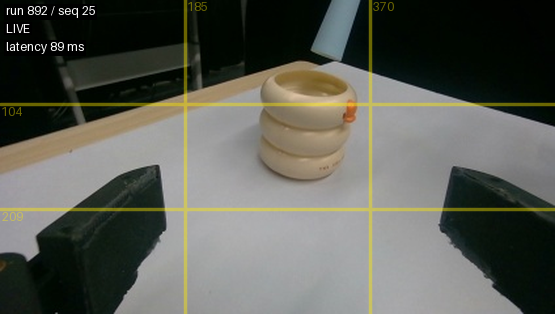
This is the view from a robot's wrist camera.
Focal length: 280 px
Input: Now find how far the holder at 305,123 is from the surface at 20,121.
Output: 1414 mm
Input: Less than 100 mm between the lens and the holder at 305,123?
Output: No
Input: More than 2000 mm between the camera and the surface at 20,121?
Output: No
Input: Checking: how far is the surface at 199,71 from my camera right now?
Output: 1857 mm
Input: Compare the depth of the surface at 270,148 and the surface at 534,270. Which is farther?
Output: The surface at 270,148
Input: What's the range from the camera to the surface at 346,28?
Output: 241 mm
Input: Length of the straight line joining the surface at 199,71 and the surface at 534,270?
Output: 1967 mm
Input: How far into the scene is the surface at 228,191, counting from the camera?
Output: 296 mm
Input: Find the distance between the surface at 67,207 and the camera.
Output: 259 mm
